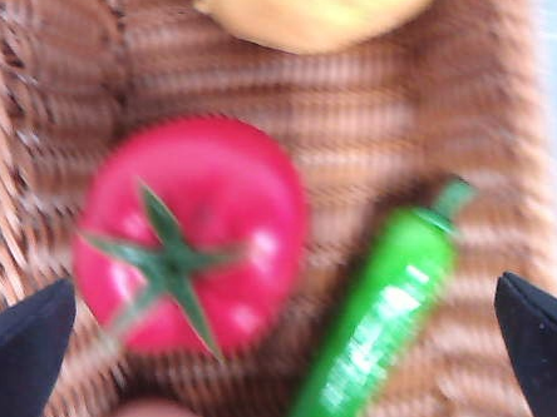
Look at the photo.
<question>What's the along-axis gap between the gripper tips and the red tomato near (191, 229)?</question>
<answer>52 millimetres</answer>
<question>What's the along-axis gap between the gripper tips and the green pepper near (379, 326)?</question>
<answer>75 millimetres</answer>
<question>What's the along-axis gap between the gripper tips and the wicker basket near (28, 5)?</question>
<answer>110 millimetres</answer>
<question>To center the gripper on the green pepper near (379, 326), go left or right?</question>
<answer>Right</answer>
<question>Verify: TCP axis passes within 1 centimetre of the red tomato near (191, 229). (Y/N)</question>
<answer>N</answer>
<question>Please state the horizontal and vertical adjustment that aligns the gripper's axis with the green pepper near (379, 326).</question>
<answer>Right 34 millimetres and down 66 millimetres</answer>
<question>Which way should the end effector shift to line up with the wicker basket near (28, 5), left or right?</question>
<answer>Left</answer>
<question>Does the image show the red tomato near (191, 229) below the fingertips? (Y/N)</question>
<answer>N</answer>
